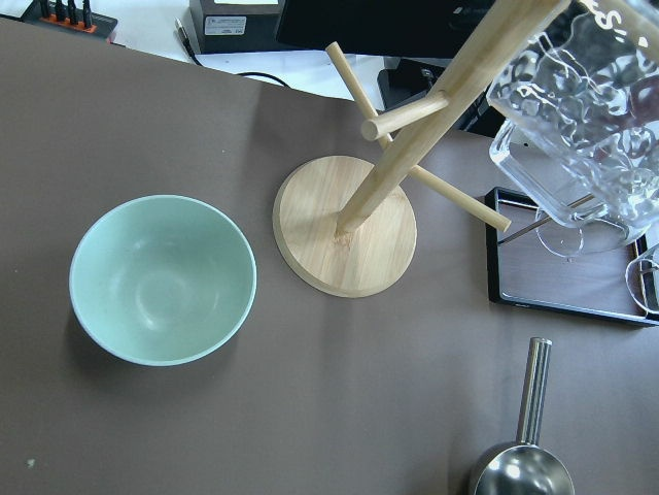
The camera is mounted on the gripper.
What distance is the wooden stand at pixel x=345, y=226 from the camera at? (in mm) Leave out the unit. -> 454
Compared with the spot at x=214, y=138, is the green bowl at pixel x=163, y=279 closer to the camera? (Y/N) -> Y.
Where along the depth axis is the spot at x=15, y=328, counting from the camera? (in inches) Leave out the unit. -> 14.6
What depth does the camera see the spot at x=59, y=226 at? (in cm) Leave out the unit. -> 40.4
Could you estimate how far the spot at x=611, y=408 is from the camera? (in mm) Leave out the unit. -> 498
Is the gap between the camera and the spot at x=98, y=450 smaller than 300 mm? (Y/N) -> N.
